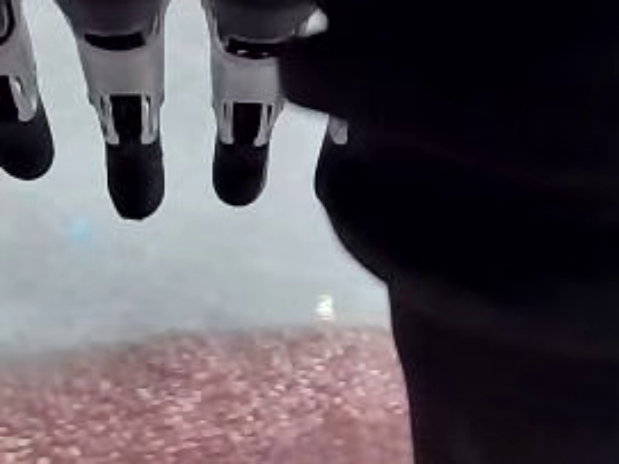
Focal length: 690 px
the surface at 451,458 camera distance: 73 mm
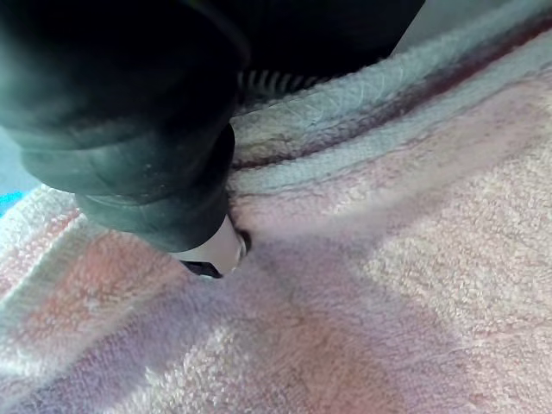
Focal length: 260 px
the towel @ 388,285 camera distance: 116 mm
